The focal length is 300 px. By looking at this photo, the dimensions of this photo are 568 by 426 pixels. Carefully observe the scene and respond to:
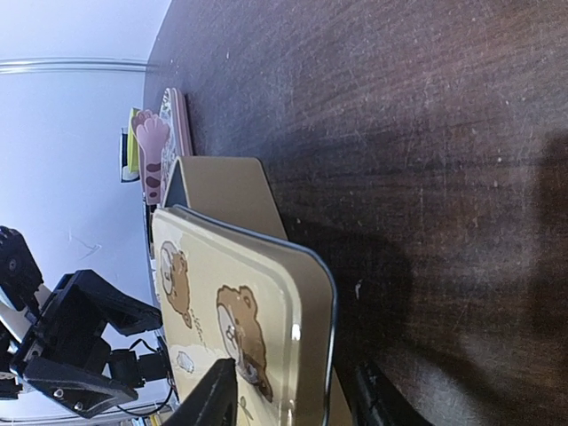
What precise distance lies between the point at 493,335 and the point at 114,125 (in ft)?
2.919

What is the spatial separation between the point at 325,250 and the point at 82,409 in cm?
21.0

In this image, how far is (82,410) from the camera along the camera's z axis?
15.1cm

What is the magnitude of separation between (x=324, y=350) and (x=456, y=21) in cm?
10.8

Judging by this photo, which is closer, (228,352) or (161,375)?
(228,352)

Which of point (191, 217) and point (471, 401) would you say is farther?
point (191, 217)

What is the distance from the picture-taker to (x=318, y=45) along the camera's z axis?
13.2 cm

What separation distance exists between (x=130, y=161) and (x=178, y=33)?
0.236m

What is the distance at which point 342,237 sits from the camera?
128mm

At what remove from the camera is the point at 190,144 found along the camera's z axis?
299 millimetres

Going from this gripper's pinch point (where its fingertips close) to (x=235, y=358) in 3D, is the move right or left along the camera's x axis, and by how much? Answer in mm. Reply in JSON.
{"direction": "left", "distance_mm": 20}

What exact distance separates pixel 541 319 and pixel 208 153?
10.32 inches

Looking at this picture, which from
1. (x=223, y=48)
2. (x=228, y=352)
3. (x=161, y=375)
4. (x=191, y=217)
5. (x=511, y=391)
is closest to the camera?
(x=511, y=391)

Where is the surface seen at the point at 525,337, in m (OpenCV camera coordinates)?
(0.068, 0.036, 0.063)

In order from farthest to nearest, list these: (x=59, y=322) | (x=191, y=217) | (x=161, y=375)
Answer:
(x=161, y=375) → (x=59, y=322) → (x=191, y=217)

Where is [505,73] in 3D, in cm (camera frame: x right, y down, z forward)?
(6.2, -4.0, 6.4)

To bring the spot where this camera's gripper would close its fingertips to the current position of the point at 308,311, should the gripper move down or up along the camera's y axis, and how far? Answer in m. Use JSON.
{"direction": "up", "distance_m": 0.030}

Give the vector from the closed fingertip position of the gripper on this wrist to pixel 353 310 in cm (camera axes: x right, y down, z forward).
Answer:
(2.6, -1.2, 3.1)

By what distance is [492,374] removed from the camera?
2.76 inches

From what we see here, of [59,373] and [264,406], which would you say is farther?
[59,373]

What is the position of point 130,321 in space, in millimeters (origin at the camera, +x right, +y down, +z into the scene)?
(-126, 88, 208)

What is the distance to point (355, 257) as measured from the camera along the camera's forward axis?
122 millimetres

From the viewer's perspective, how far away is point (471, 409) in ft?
0.243

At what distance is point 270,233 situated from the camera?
152mm

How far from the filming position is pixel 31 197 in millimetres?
588

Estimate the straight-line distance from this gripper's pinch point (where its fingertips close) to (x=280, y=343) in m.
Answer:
0.027

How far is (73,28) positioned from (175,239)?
2.437 ft
